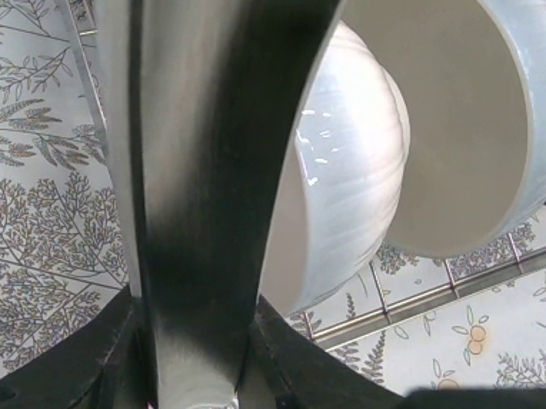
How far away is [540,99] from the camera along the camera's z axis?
0.179m

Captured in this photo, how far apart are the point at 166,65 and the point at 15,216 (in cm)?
23.2

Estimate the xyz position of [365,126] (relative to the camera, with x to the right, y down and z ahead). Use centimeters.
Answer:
(2.5, -2.1, 16.0)

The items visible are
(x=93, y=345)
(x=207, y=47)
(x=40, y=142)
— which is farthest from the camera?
(x=40, y=142)

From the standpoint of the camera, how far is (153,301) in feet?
0.296

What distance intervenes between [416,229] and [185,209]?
166 mm

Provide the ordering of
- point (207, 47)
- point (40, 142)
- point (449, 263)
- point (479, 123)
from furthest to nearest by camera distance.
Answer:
point (449, 263) → point (40, 142) → point (479, 123) → point (207, 47)

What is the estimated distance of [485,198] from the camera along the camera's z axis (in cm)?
20.0

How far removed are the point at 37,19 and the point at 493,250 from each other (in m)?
0.287

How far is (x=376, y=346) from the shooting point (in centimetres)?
31.0

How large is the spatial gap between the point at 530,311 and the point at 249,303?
0.292m

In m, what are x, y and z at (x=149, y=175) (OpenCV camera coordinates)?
(-0.016, -0.004, 0.070)

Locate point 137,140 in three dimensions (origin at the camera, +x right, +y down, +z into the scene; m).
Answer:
(-0.016, -0.008, 0.066)

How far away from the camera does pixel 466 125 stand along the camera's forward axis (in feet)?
0.645

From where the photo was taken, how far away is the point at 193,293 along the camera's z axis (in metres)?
0.092

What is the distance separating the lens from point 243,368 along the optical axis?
0.354 ft

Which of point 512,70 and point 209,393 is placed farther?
point 512,70

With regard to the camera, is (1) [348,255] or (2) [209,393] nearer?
(2) [209,393]

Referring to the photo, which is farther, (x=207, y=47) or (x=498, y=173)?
(x=498, y=173)

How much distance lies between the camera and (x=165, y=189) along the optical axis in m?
0.072

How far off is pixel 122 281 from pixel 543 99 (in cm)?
19.3

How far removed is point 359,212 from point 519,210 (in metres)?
0.067

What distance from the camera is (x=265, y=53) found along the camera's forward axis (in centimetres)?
6.3
